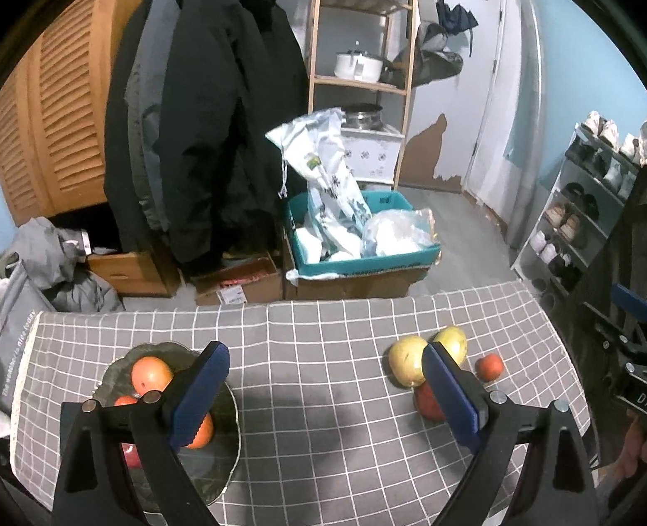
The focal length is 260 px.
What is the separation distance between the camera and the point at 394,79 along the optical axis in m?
0.673

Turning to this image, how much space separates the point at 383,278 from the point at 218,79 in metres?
0.574

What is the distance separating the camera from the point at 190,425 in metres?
0.063

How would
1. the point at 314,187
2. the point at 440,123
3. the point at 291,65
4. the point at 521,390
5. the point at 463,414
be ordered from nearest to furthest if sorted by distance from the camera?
the point at 463,414 < the point at 521,390 < the point at 314,187 < the point at 291,65 < the point at 440,123

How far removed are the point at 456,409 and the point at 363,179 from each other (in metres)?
0.759

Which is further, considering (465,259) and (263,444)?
(465,259)

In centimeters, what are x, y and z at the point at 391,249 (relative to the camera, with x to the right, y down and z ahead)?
(16.1, -3.3, 59.0)

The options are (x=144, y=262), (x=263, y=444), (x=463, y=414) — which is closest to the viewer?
(x=463, y=414)

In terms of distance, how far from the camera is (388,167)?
0.738 m

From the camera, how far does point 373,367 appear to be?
349mm

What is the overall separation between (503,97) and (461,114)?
368 millimetres

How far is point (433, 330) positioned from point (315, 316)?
0.204 meters

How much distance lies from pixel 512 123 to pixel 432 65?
1.124 metres

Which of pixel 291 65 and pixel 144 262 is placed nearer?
pixel 291 65

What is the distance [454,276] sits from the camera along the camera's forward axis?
3.456 feet

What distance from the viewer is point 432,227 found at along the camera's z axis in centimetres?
54.4

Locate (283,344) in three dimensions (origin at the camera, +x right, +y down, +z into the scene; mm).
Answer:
(-57, 115, 348)

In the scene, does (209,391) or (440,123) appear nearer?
(209,391)

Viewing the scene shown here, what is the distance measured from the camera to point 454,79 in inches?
45.61

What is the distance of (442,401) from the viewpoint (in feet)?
0.256

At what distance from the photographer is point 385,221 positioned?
1.927 ft

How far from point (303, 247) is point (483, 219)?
1.489m

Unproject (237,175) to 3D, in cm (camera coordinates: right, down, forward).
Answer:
(-20.9, -21.3, 57.3)
